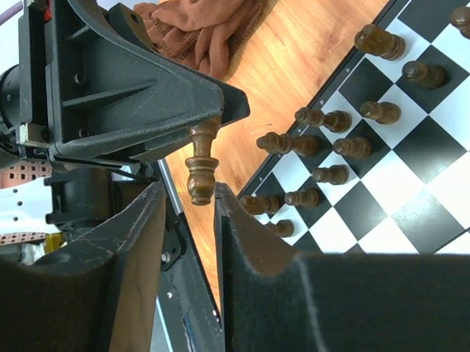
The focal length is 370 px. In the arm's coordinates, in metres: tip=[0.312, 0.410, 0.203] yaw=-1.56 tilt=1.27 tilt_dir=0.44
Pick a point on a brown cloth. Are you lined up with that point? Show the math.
Brown cloth: at (200, 24)
Going straight down, the gripper lands at: (392, 200)
Offset right in the picture ~ -0.181 m
Offset up in the picture ~ 0.196 m
Picture right, in the arm's axes = (cos(yaw), sin(yaw)) = (cos(-1.56), sin(-1.56)) = (0.011, -1.000)
Picture up, in the arm's axes = (-sin(yaw), cos(yaw)) = (1.000, 0.011)
Move = offset right * picture right + offset up * picture up = -0.181 * (0.011, -1.000) + 0.196 * (1.000, 0.011) = (0.194, 0.183) m
Target = tip + move = (0.312, 0.410) + (0.194, 0.183) = (0.506, 0.593) m
Distance to move = sqrt(0.194**2 + 0.183**2) = 0.267 m
Lined up (within 0.02 m)? 0.267 >= 0.02, so no
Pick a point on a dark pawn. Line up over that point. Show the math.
Dark pawn: at (425, 74)
Going straight down, the gripper lands at: (392, 200)
Offset right in the picture ~ 0.038 m
Offset up in the picture ~ 0.071 m
Picture right, in the arm's axes = (cos(yaw), sin(yaw)) = (cos(-1.56), sin(-1.56)) = (0.011, -1.000)
Picture up, in the arm's axes = (-sin(yaw), cos(yaw)) = (1.000, 0.011)
Move = offset right * picture right + offset up * picture up = 0.038 * (0.011, -1.000) + 0.071 * (1.000, 0.011) = (0.071, -0.037) m
Target = tip + move = (0.312, 0.410) + (0.071, -0.037) = (0.383, 0.373) m
Distance to move = sqrt(0.071**2 + (-0.037)**2) = 0.080 m
Lined up already (within 0.02 m)? 0.080 >= 0.02, so no
